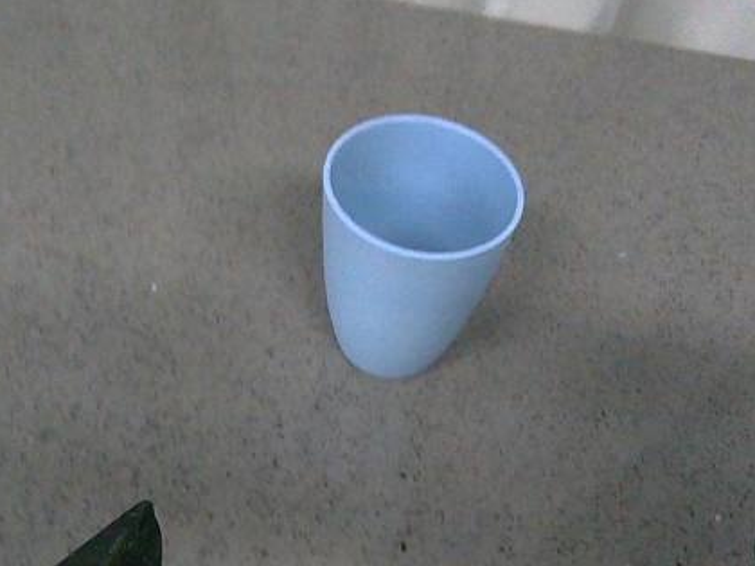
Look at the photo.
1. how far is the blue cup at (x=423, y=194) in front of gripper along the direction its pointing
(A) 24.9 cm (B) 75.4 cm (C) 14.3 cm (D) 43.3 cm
A
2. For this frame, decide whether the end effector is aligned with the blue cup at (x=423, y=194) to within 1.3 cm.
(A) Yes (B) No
B
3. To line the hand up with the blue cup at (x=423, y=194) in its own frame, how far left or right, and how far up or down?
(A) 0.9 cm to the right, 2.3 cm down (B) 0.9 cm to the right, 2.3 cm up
A
